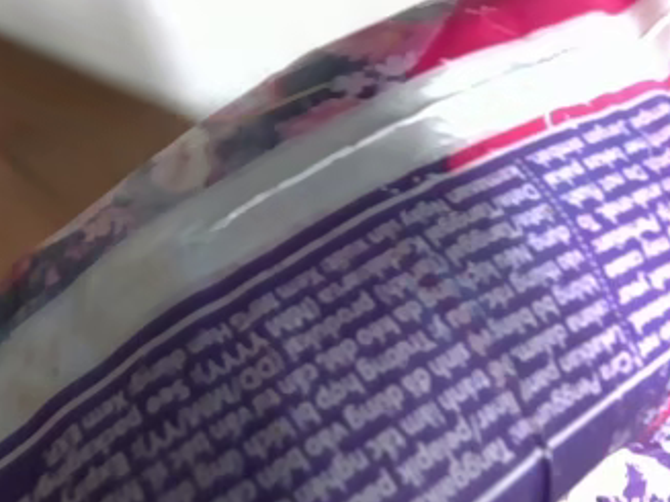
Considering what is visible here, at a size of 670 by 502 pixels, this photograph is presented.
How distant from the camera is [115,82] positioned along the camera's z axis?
1.912 feet

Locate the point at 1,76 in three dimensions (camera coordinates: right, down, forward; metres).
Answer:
(-0.271, -0.141, 0.518)

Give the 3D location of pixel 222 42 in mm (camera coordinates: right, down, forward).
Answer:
(-94, -173, 547)

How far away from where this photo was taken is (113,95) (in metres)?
0.577

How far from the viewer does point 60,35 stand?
1.762ft

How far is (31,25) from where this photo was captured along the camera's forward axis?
1.720 ft

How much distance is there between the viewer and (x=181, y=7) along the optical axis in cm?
51.0

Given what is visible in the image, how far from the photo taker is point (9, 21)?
51.9 centimetres

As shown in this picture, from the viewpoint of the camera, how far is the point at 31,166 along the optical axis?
51.1 centimetres

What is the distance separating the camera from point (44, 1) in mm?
501

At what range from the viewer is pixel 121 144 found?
56.8 cm
